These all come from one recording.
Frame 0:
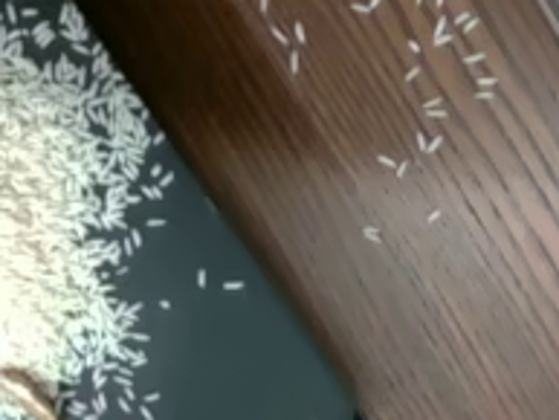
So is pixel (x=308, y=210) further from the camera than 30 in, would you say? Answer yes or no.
No
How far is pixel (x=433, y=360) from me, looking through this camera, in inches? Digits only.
12.8
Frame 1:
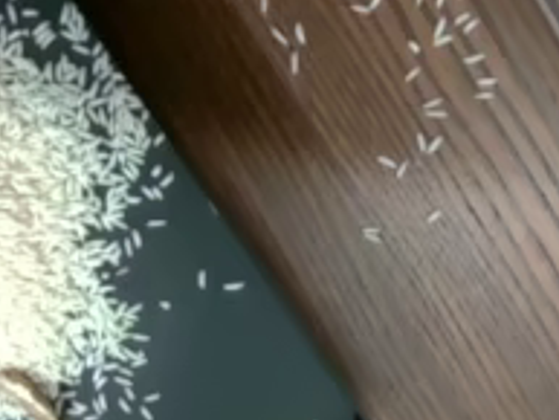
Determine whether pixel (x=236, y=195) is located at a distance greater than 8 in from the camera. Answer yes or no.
Yes
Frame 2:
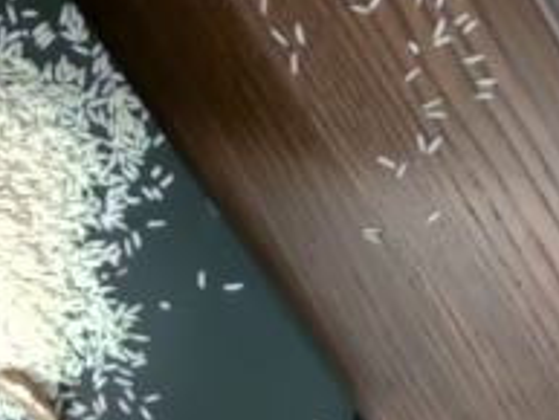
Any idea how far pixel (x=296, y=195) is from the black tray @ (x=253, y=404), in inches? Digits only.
3.0
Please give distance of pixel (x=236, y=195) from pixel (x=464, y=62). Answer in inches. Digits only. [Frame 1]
3.4
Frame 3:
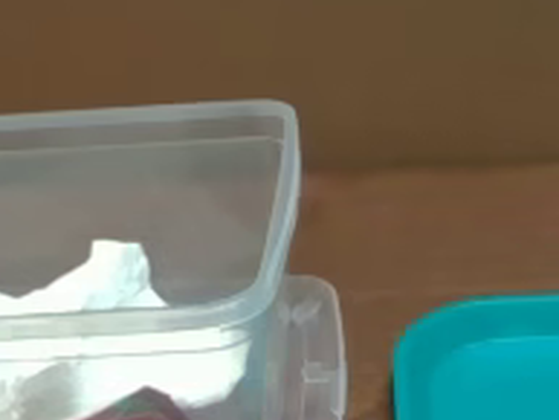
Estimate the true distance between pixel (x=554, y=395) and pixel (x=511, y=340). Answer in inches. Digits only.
1.7
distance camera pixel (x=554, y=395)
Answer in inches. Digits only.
14.9
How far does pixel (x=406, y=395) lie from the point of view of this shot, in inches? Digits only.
14.5
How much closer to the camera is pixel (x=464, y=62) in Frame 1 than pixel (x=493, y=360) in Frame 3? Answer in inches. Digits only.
3.9
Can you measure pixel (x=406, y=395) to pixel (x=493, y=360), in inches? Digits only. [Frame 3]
2.3
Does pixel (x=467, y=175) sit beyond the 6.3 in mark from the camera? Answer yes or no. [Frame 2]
Yes
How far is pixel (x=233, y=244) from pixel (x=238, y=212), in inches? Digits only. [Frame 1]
0.4
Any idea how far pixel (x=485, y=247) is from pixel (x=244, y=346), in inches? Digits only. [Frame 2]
3.5
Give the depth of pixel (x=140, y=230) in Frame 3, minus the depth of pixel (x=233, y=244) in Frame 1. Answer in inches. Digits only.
4.9
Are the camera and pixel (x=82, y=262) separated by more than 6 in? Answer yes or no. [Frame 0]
Yes
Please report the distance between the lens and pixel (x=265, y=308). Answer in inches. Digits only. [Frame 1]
12.8
